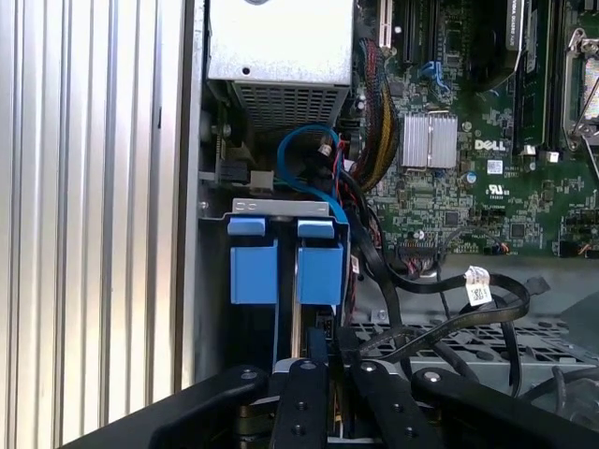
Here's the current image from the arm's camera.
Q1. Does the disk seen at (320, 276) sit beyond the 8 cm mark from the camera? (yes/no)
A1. Yes

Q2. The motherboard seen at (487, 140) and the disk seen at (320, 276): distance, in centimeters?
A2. They're about 22.1 cm apart.

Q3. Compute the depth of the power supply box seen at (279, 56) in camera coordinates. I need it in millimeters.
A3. 159 mm or so.

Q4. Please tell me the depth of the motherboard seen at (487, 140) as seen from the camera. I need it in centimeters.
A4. It's 30.6 cm away.

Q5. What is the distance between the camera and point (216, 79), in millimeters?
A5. It's 159 mm away.

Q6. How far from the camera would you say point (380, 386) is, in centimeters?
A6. About 10.5 cm from the camera.

